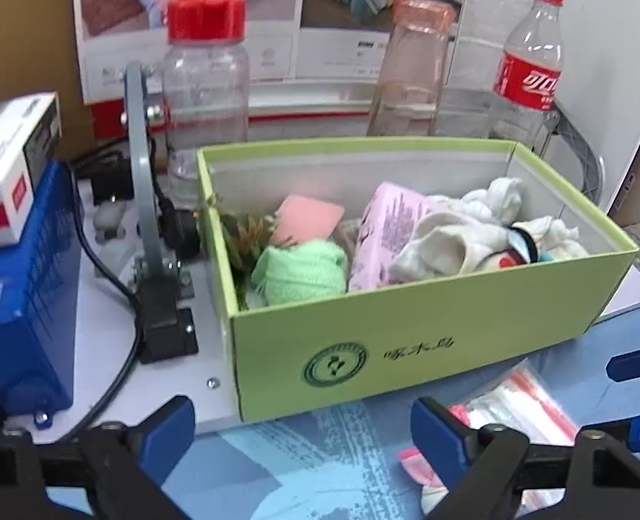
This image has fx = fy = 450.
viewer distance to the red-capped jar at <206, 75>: 29.3 cm
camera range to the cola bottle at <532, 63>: 36.4 cm
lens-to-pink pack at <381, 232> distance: 28.9 cm
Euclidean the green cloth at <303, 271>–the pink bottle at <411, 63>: 21.0 cm
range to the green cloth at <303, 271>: 26.6 cm
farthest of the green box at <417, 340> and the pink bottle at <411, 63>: the pink bottle
